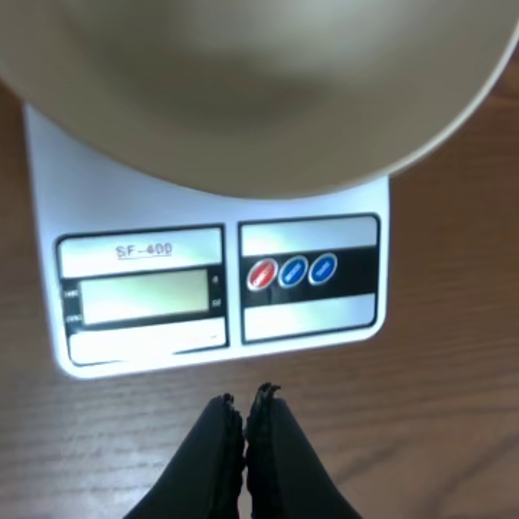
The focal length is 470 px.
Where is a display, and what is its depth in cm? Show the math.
Pixel: (140, 296)
Edge pixels: (83, 302), (207, 289)
Size in the image = √((207 - 83)² + (302 - 289)²) = 125 px
Actual size ≈ 5.1 cm
Depth = focal length × actual size / size in the image = 470 × 5.1 / 125 = 19.2 cm
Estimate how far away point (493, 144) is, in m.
0.253
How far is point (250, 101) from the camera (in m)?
0.176
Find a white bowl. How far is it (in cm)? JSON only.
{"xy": [255, 98], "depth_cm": 17.7}
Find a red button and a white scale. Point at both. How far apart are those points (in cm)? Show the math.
Red button: at (263, 273), depth ≈ 20.7 cm
White scale: at (195, 278), depth ≈ 19.9 cm
Gap across the image ≈ 2.9 cm
Depth gap = 20.7 - 19.9 = 0.8 cm
Straight-line distance = √(gap across the image² + depth gap²) = √(2.9² + 0.8²) = 3.0 cm
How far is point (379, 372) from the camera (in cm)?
24.6
